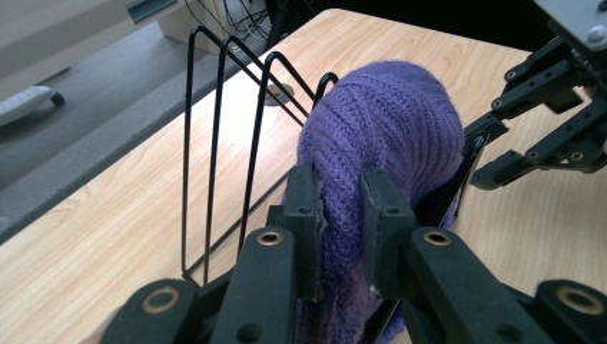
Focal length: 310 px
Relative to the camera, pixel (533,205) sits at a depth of 10.9 inches.
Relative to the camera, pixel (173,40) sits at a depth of 68.7 inches.
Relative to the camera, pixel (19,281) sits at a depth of 11.0 inches.
